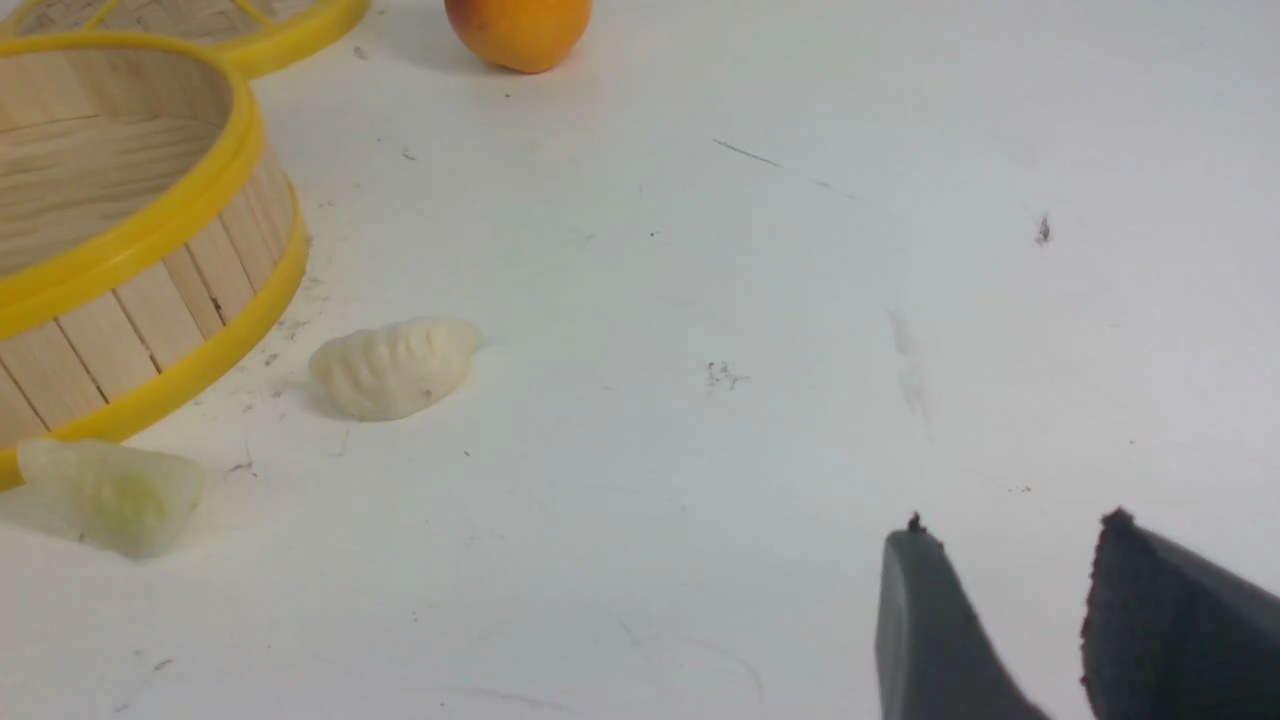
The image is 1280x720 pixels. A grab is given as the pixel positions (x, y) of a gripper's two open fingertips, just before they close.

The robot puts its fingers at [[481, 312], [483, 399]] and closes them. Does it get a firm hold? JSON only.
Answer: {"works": false, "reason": "slips"}

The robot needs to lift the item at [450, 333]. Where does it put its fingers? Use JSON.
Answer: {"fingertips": [[285, 394], [510, 342]]}

